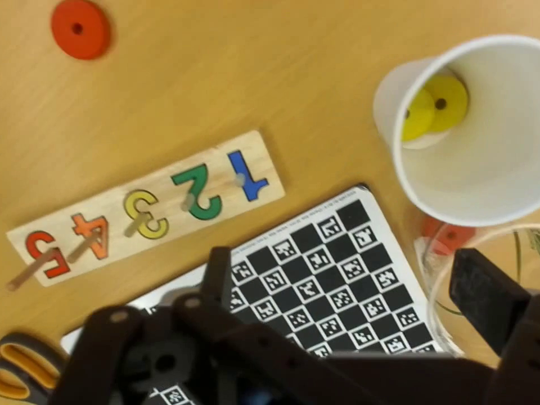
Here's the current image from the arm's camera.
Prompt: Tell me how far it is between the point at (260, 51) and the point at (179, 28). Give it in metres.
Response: 0.055 metres

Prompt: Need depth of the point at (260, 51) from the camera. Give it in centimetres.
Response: 28.0 centimetres

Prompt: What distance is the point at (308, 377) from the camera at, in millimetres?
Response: 80 millimetres

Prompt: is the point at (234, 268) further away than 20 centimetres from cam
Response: Yes

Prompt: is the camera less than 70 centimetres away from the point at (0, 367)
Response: Yes

